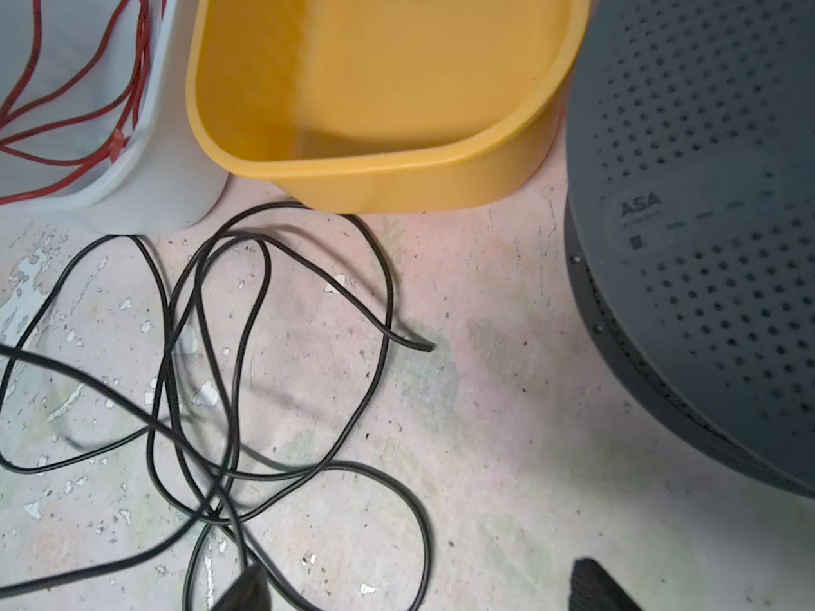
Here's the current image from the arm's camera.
To be in line with the grey spool seen at (801, 292), the fingertips should slide 98 millimetres right.
The along-axis distance from the fingertips to the yellow tub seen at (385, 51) works out to 215 millimetres.
Measured left/right from the fingertips, the yellow tub sits 13 millimetres left.
